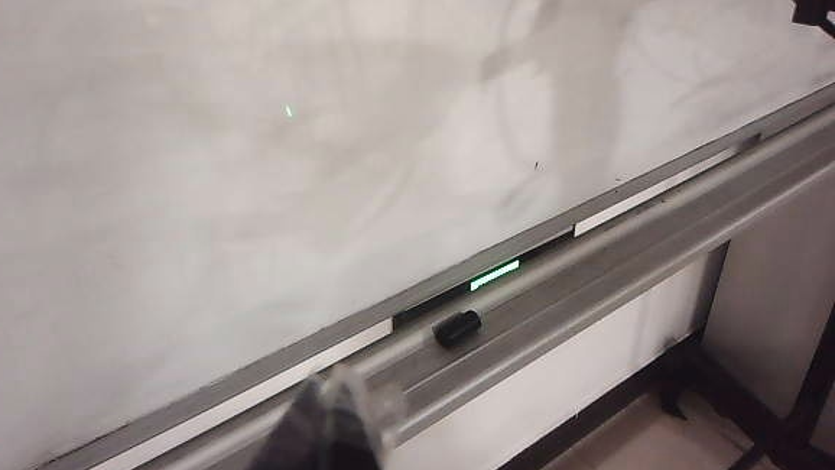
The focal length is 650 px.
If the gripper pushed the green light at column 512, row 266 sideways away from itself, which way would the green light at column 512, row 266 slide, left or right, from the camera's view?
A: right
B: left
A

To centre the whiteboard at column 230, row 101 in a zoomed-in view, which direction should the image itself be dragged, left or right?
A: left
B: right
B

